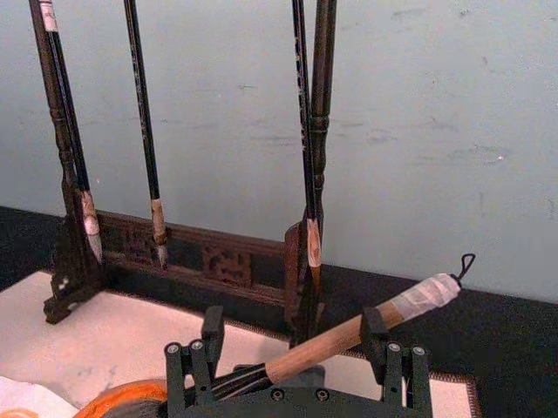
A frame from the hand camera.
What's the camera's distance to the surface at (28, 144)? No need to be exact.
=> Somewhere near 587 mm.
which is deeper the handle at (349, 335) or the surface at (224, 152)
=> The surface at (224, 152) is deeper.
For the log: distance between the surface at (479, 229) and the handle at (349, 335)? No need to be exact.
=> About 263 mm, straight-line.
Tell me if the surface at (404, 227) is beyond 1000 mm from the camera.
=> No.
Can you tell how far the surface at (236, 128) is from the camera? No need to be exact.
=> Roughly 436 mm.
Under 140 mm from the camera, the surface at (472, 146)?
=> No.
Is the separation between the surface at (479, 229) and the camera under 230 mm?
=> No.
